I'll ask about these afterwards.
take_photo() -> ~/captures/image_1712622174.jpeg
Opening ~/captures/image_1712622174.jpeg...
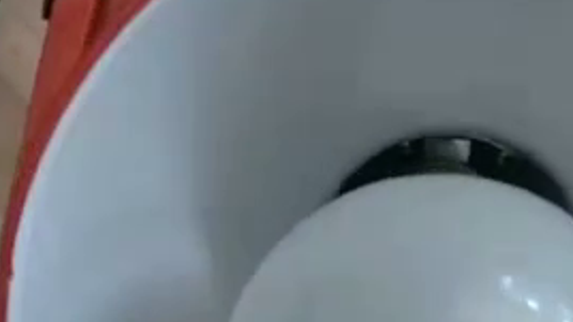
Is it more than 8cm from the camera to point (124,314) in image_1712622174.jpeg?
yes

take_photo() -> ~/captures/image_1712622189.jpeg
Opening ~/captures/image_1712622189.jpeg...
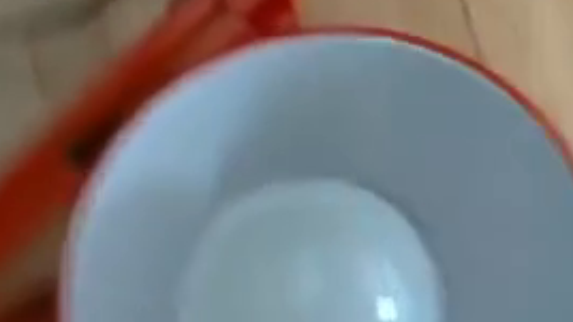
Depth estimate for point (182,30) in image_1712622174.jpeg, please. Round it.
10cm, roughly.

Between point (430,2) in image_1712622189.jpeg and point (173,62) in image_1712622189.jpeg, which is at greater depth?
Point (430,2) in image_1712622189.jpeg is deeper.

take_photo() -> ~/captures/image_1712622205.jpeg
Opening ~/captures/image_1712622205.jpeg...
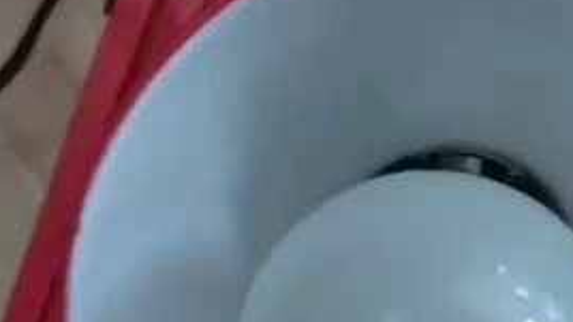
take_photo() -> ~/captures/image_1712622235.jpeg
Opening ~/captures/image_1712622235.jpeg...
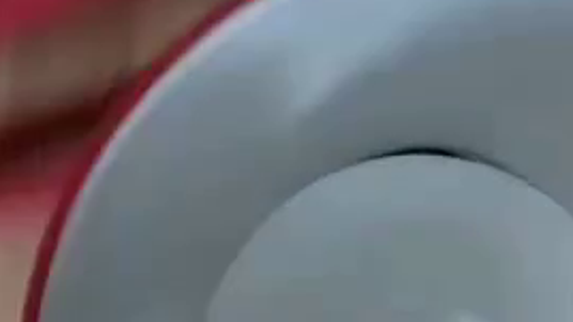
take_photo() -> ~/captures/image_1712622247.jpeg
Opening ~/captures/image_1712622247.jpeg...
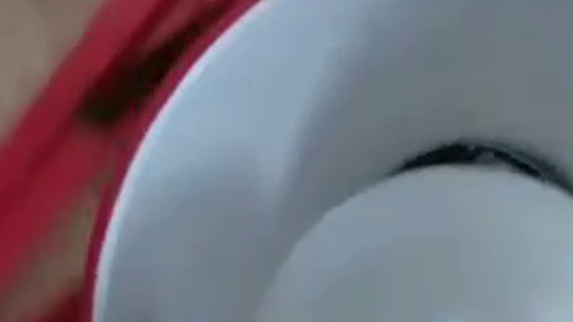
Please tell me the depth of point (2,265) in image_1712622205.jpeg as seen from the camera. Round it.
I'd say 23cm.

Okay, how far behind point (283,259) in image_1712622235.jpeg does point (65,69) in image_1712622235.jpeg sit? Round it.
12cm, approximately.

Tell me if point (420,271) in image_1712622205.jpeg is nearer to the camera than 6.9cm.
no

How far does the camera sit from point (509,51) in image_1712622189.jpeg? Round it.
30cm.

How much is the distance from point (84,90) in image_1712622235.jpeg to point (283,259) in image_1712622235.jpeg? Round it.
About 13cm.

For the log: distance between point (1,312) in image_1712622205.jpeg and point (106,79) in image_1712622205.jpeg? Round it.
That's roughly 10cm.

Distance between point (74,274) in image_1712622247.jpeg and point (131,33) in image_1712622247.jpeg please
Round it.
roughly 7cm

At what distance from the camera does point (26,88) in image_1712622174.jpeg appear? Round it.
Roughly 22cm.

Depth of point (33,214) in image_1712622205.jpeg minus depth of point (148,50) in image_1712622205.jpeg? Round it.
Roughly 5cm farther from the camera.

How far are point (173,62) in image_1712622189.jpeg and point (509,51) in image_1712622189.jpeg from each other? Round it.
It comes to 15cm.

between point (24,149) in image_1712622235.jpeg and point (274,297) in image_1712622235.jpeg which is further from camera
Farther: point (24,149) in image_1712622235.jpeg

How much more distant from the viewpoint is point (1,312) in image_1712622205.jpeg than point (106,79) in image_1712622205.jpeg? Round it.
About 5cm.

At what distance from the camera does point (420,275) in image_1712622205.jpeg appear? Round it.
That's 10cm.

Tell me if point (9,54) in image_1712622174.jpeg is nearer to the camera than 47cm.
yes

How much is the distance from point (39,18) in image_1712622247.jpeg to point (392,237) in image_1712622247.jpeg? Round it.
About 16cm apart.

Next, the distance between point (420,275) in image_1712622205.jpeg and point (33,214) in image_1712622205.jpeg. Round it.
Somewhere around 17cm.

